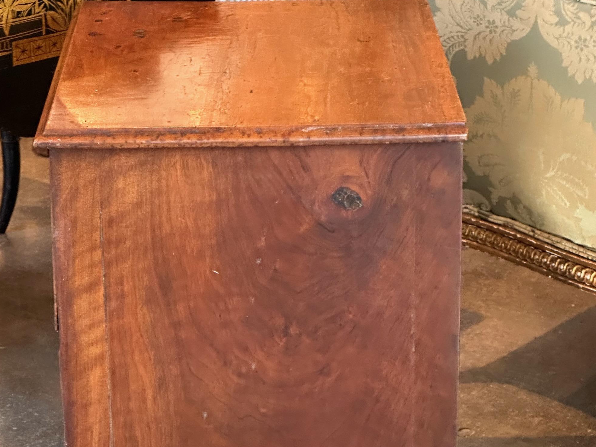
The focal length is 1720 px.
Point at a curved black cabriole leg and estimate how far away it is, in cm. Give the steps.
Location: (8, 179)
Edge pixels: (4, 231), (11, 132)
Apparent span = sqrt((11 - 4)**2 + (231 - 132)**2) = 99 px
Real span ~ 18.5 cm
Distance = focal length * real span / apparent span = 1720 * 18.5 / 99 = 321.4 cm
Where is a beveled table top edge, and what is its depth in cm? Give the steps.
Location: (258, 137)
Edge pixels: (37, 141), (464, 133)
Apparent span = sqrt((464 - 37)**2 + (141 - 133)**2) = 427 px
Real span ~ 49.0 cm
Distance = focal length * real span / apparent span = 1720 * 49.0 / 427 = 197.4 cm
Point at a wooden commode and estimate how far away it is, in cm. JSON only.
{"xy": [257, 289], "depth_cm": 205.7}
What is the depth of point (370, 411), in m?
2.109
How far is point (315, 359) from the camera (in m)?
2.087
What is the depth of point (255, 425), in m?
2.119
